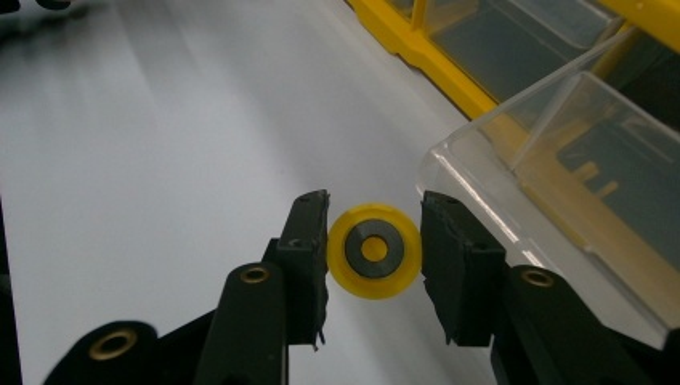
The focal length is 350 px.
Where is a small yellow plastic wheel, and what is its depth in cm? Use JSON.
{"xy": [374, 252], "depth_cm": 8.7}
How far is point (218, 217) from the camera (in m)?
0.221
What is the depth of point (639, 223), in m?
0.150
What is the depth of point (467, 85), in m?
0.229
